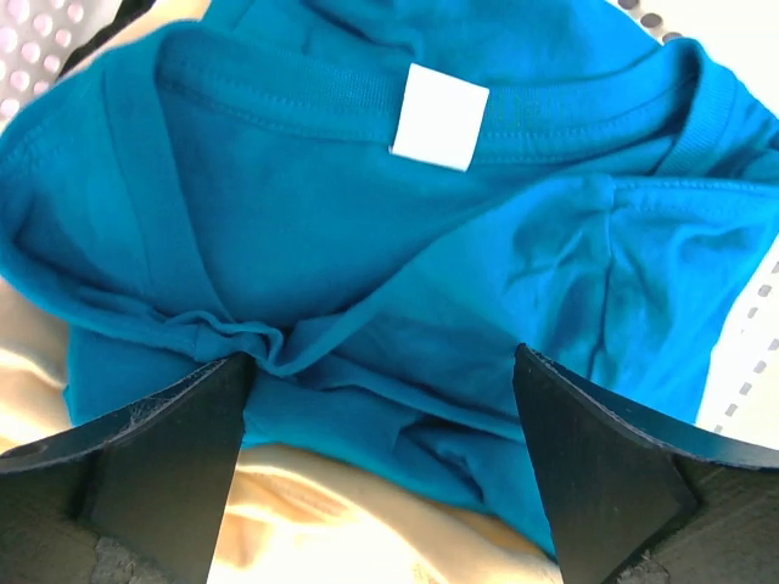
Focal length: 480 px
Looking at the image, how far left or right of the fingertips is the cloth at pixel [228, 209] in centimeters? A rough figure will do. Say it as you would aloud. Left by four centimetres
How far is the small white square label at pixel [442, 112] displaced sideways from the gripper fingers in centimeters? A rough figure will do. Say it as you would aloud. Right by two centimetres
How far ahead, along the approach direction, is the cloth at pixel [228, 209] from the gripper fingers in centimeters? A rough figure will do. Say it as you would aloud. Three centimetres
